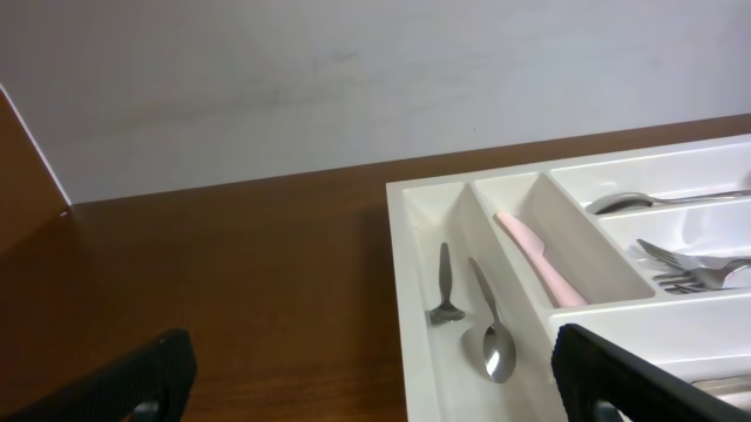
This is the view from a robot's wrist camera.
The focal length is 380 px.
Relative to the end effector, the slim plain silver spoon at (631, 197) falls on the right.
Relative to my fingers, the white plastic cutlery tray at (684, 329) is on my right.
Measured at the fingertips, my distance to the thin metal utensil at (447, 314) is 0.231 m.
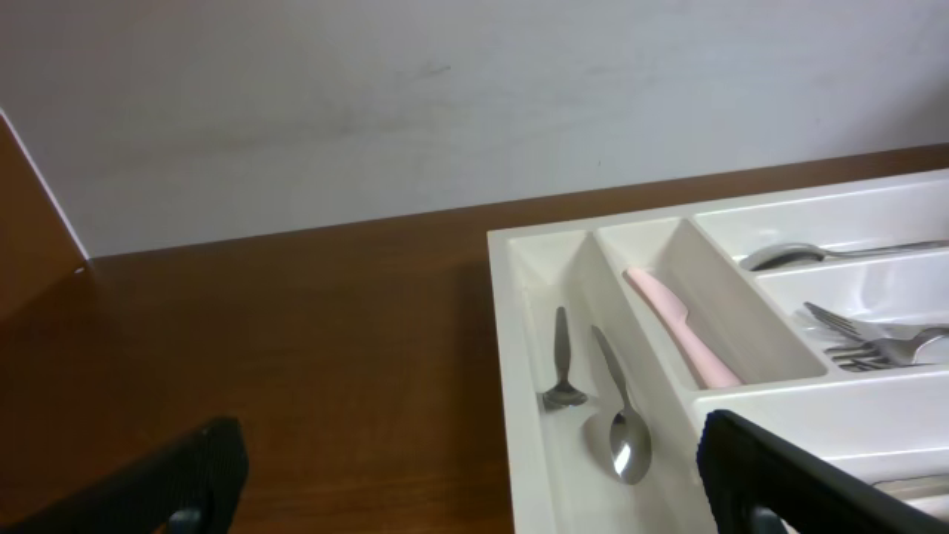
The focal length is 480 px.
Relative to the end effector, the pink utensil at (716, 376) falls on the right.
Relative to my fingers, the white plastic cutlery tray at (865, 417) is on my right.
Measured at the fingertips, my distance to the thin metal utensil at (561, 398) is 0.230 m.
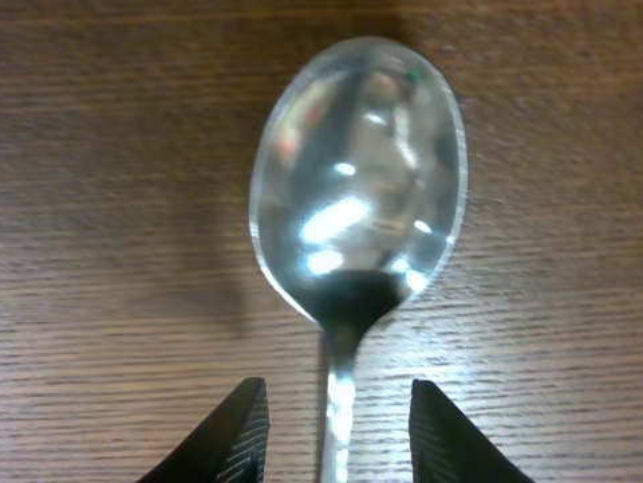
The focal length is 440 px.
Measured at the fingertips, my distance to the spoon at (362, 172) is 0.049 m.
